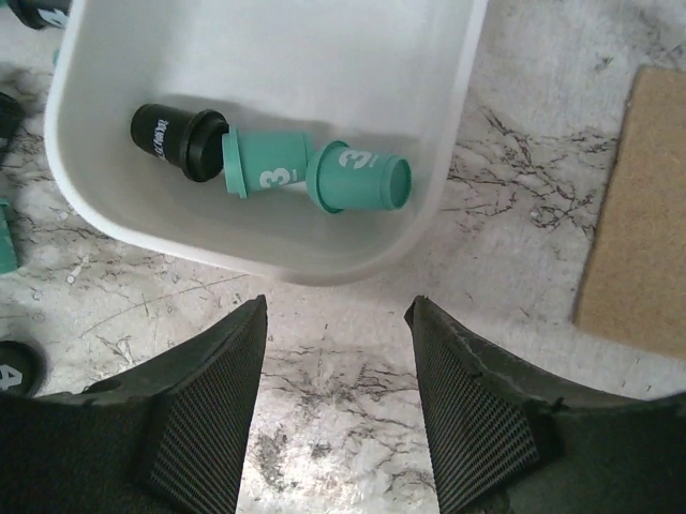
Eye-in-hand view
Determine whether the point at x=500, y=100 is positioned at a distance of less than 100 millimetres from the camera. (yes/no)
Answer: No
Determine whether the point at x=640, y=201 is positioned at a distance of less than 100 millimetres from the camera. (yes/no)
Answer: No
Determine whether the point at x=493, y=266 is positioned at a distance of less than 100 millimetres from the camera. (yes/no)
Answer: No
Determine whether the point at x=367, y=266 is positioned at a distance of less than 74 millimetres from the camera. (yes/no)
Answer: No
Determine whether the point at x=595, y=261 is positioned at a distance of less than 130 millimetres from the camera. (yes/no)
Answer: No
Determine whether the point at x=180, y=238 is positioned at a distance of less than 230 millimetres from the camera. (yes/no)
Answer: Yes
